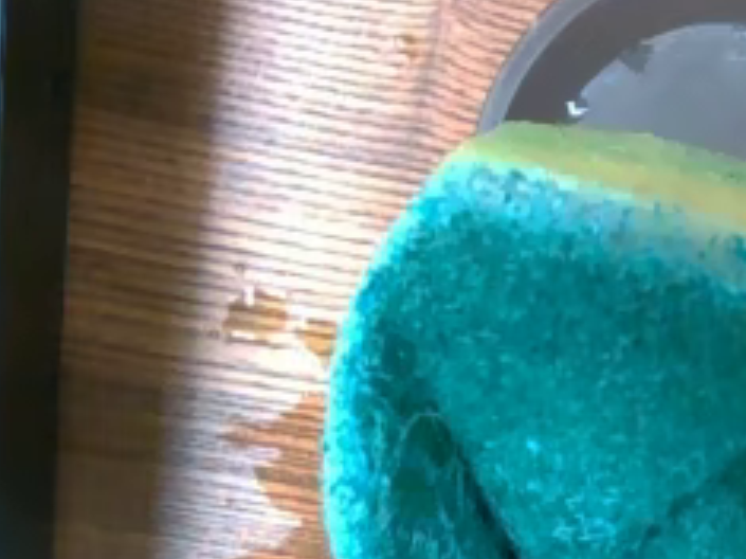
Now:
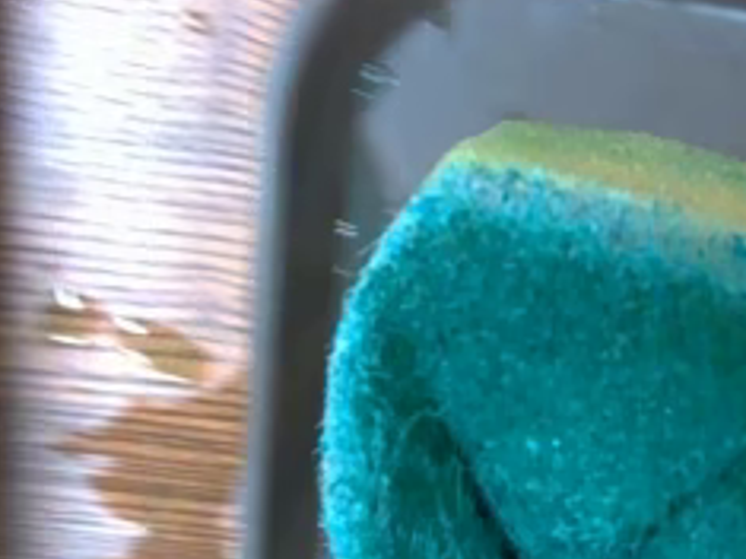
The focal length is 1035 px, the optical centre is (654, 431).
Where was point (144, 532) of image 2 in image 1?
[298, 522]
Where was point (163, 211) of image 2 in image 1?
[352, 220]
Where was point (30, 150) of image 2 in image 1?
[235, 155]
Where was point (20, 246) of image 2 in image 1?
[217, 245]
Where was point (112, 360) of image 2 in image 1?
[289, 358]
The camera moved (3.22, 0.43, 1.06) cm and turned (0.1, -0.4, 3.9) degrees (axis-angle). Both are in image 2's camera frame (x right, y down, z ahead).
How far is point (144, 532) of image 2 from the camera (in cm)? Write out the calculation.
In image 1: (298, 522)
Lens distortion: small
With the camera's turn undone = (298, 522) rotated by (-0.1, 0.4, -3.9) degrees = (313, 547)
Shift in x = 313 − 144 = 169 px
Pixels from centre = 313 − 654 = -341 px
Depth = (focal length × move right − pixels from centre × move ahead) ÷ shift = (1035 × 3.22 − (-341) × 1.06) ÷ 169 = (3332.7 − (-361.46)) ÷ 169 = 3694.16 ÷ 169 = 21.9 cm
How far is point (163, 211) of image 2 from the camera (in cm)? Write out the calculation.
In image 1: (352, 220)
Lens distortion: small
With the camera's turn undone = (352, 220) rotated by (-0.1, 0.4, -3.9) degrees = (346, 243)
Shift in x = 346 − 163 = 183 px
Pixels from centre = 346 − 654 = -308 px
Depth = (focal length × move right − pixels from centre × move ahead) ÷ shift = (1035 × 3.22 − (-308) × 1.06) ÷ 183 = (3332.7 − (-326.48)) ÷ 183 = 3659.18 ÷ 183 = 20.0 cm
